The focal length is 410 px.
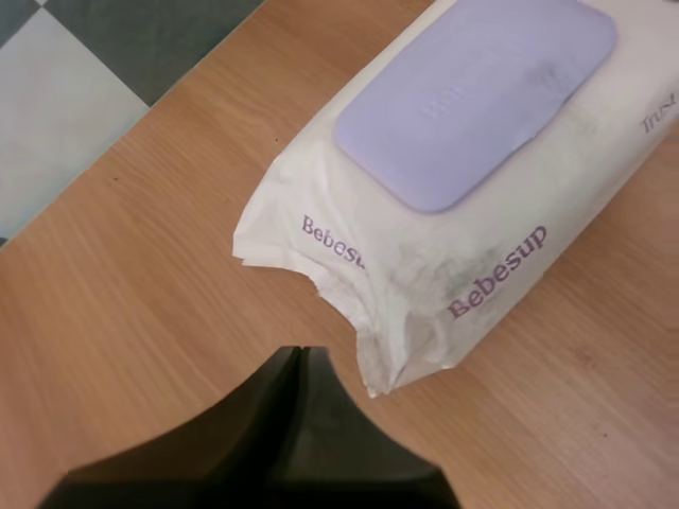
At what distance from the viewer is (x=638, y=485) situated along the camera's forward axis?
176 mm

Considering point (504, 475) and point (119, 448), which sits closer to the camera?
point (504, 475)

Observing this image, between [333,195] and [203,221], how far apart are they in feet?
0.43

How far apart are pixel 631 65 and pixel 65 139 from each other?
339 mm

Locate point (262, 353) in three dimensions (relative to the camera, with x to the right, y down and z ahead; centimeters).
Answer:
(-4.8, 5.7, 23.6)

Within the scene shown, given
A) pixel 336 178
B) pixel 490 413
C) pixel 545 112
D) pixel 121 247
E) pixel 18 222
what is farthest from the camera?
pixel 18 222

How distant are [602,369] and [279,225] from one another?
0.17m

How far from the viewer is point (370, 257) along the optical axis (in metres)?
0.17

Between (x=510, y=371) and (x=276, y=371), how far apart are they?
14.0 centimetres

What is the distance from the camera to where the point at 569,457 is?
18.5 cm

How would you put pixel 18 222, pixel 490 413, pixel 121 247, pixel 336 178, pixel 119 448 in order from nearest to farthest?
pixel 336 178 → pixel 490 413 → pixel 119 448 → pixel 121 247 → pixel 18 222

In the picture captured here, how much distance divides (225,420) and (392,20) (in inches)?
11.30

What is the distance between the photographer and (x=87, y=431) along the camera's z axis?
0.25m

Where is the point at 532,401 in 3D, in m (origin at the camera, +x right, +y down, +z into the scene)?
(0.088, 0.070, 0.195)

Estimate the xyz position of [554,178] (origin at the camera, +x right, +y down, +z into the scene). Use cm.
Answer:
(7.8, -2.8, 15.4)

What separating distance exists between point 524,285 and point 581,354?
0.183 ft

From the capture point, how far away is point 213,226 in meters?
0.27

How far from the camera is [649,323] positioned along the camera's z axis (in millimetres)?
193

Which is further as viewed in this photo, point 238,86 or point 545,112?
point 238,86

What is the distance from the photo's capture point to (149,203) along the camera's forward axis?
0.29m

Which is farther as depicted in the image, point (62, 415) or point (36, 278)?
point (36, 278)

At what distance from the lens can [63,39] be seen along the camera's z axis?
25.5 cm

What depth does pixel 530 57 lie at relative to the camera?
0.516 ft
